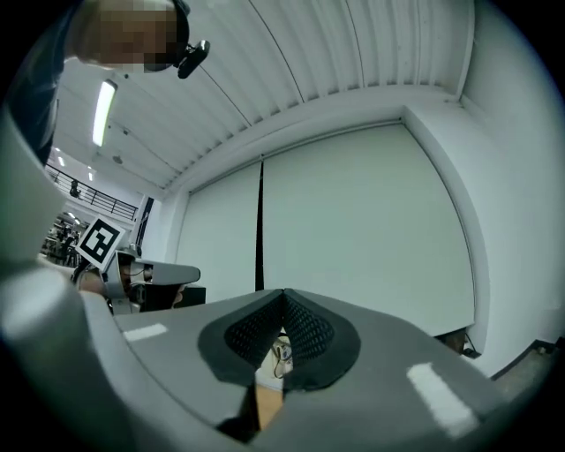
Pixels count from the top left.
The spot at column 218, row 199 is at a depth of 176 centimeters.
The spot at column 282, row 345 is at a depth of 77 centimeters.
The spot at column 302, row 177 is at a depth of 127 centimeters.
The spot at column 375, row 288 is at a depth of 73 centimeters.
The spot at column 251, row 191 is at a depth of 150 centimeters.
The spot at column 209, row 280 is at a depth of 138 centimeters.
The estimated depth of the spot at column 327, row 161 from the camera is 120 centimeters.
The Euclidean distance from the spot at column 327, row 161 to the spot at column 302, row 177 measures 30 centimeters.
